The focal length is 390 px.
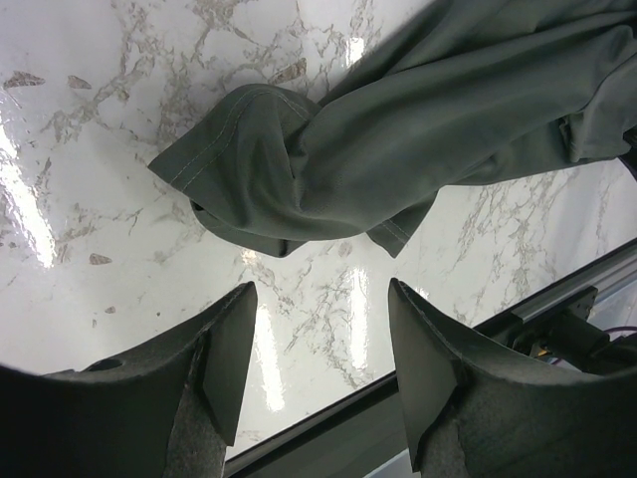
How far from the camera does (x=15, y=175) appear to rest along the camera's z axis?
0.177 m

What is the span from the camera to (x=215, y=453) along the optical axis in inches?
3.74

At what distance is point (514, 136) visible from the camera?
1.012ft

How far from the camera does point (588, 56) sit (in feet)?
1.041

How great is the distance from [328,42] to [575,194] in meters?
0.376

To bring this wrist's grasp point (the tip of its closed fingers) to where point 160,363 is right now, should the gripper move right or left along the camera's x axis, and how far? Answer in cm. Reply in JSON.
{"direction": "left", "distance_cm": 2.9}

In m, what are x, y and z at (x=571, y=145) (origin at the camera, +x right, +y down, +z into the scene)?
(0.240, -0.092, 0.374)

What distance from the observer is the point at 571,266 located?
1.741ft

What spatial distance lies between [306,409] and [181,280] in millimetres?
190

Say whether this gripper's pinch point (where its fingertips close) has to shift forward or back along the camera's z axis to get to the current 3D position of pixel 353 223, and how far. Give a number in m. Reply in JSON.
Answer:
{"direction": "forward", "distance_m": 0.070}

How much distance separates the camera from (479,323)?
0.461 m

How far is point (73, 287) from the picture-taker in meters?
0.210

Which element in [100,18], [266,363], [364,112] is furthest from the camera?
[266,363]

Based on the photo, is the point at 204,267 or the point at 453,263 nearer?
the point at 204,267

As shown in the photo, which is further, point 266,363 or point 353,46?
point 266,363

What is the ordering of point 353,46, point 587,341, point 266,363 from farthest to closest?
point 587,341 → point 266,363 → point 353,46

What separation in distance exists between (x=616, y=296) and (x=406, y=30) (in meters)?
0.662

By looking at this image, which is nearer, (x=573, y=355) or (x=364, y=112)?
(x=364, y=112)

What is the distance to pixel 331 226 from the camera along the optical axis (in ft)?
0.705

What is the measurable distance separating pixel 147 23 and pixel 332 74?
0.343 ft

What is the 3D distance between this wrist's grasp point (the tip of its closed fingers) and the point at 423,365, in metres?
0.061

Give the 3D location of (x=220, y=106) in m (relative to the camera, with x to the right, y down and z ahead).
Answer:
(-0.052, -0.067, 0.193)

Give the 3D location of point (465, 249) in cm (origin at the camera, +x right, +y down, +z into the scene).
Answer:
(13.9, 0.9, 38.3)

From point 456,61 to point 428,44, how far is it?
26 millimetres

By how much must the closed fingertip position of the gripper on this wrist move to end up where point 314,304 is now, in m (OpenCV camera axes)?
(-0.006, 0.032, 0.159)

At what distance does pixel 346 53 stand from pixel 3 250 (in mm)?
212

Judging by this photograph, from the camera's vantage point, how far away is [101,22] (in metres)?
0.170
